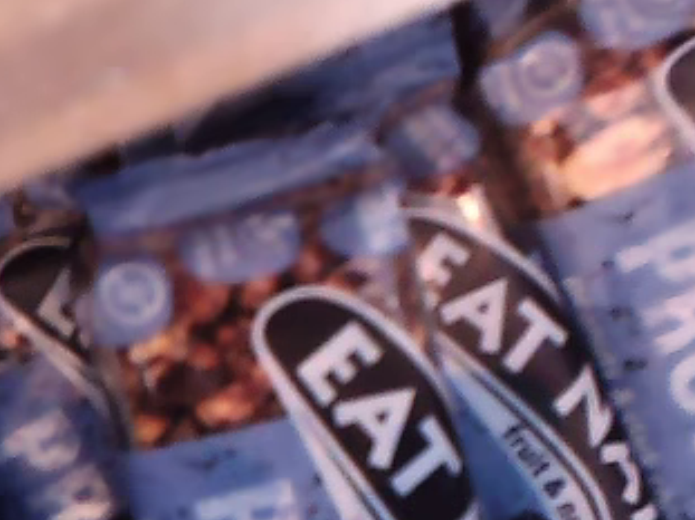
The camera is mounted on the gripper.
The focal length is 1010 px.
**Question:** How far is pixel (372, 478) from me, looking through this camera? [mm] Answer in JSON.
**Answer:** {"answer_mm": 117}

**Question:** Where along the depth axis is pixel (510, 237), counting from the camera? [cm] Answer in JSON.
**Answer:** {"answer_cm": 13}

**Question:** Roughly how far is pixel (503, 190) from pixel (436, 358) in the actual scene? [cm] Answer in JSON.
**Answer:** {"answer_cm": 2}

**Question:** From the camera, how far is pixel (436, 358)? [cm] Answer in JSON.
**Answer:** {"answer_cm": 12}

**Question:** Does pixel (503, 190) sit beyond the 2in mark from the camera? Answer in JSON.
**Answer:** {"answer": true}

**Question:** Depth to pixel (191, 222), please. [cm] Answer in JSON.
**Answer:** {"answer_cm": 11}

